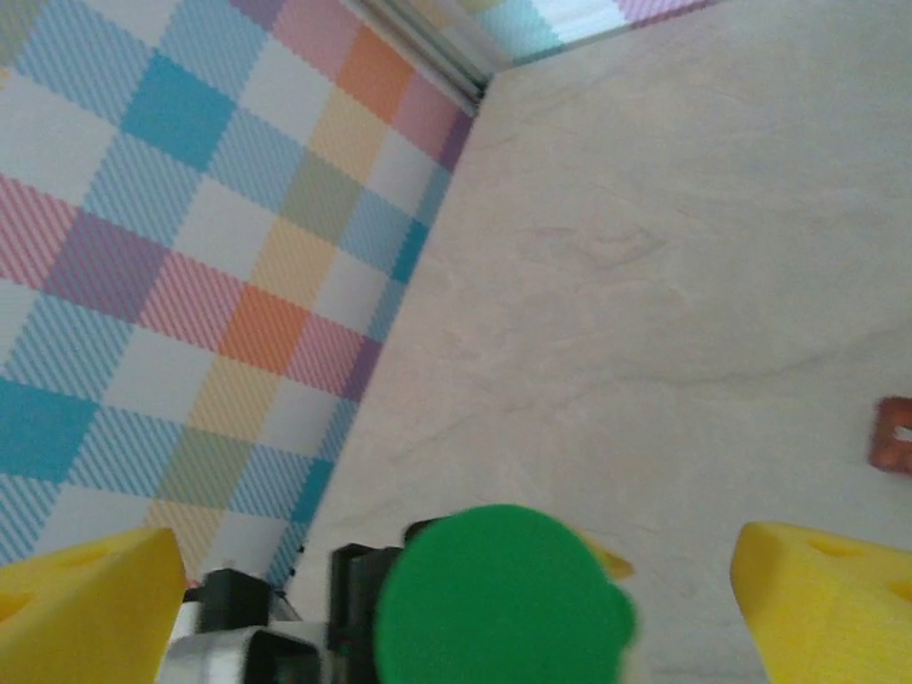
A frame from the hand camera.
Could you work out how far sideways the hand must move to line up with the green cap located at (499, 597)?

7 mm right

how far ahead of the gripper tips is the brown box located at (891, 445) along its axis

~168 mm

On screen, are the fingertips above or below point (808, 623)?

above

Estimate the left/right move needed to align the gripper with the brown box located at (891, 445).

227 mm right

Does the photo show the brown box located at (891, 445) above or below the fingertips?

above

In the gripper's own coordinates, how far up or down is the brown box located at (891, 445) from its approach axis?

102 mm down

